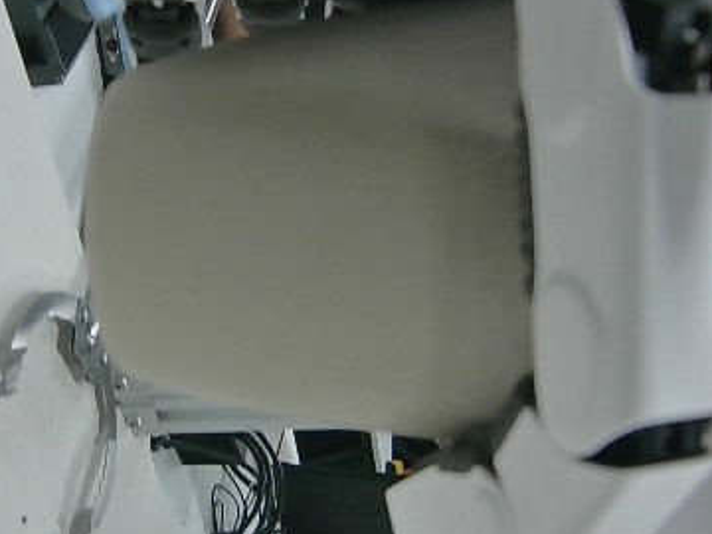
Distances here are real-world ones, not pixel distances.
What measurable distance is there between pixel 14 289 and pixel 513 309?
0.37 m

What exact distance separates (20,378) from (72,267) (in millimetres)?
92

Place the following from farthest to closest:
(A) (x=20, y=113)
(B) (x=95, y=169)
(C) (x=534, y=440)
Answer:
(A) (x=20, y=113)
(B) (x=95, y=169)
(C) (x=534, y=440)

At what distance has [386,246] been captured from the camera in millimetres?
108

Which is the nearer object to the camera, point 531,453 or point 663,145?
point 663,145

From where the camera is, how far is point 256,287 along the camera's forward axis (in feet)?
0.37

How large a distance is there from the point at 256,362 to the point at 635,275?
53 mm

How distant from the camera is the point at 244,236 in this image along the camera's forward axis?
0.11 meters

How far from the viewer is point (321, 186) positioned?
0.361 ft

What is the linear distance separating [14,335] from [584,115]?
0.39 meters

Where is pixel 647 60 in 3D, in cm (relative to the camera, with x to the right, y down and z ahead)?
(2.4, -1.7, 7.6)

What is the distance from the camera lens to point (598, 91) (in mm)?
78

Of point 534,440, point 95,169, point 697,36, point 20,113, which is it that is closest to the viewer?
point 697,36

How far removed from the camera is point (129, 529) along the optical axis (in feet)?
1.94

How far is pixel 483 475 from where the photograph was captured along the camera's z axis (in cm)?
11.1

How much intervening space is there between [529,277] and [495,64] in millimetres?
25

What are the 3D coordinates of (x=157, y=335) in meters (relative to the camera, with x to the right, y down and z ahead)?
(-0.027, 0.009, 0.121)

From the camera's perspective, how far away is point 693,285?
0.263 feet

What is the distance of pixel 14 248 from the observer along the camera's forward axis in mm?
430

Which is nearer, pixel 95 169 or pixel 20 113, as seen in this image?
pixel 95 169

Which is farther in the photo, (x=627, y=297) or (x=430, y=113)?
(x=430, y=113)

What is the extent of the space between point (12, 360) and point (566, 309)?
378mm

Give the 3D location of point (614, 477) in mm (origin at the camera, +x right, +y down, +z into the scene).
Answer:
(24, 20, 91)
